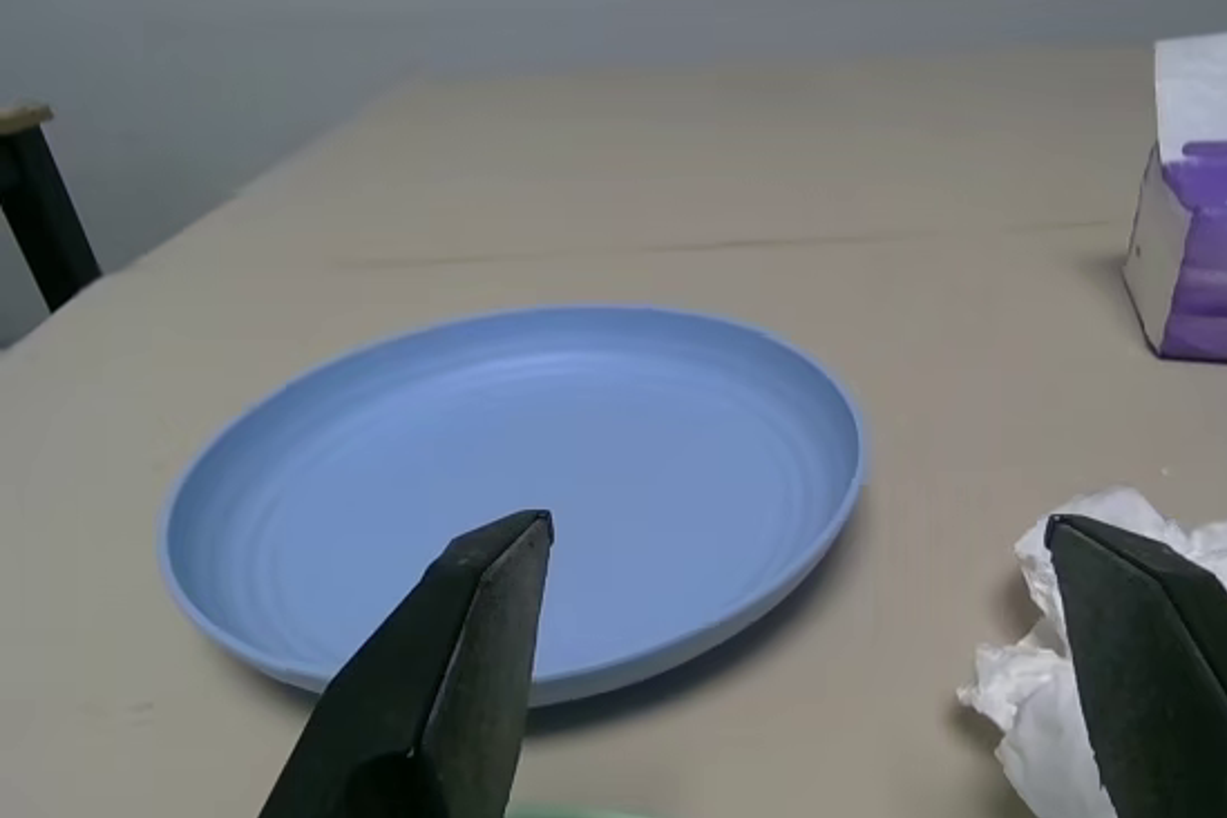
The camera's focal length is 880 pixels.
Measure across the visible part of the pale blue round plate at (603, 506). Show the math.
Actual size ≈ 17.8 cm
Edge pixels: (168, 506), (854, 506)
Size in pixels = 854 − 168 = 686 px
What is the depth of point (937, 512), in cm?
25.2
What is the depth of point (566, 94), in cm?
87.6
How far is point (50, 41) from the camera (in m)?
1.291
